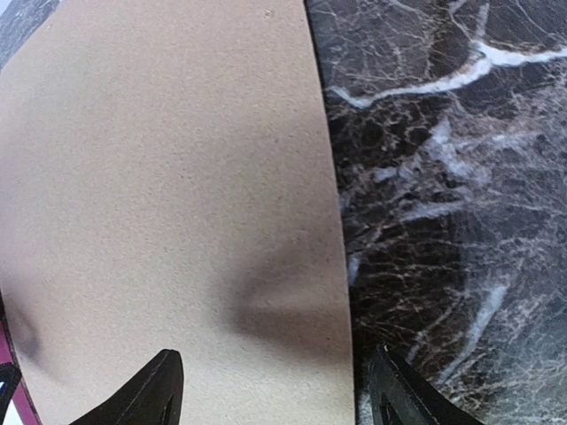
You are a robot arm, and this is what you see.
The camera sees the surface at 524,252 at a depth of 7.7cm.
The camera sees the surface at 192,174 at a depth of 11.8cm.
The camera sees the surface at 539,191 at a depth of 7.4cm.
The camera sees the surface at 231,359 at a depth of 11.4cm.
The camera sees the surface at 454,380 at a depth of 8.5cm.
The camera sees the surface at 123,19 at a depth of 13.5cm.
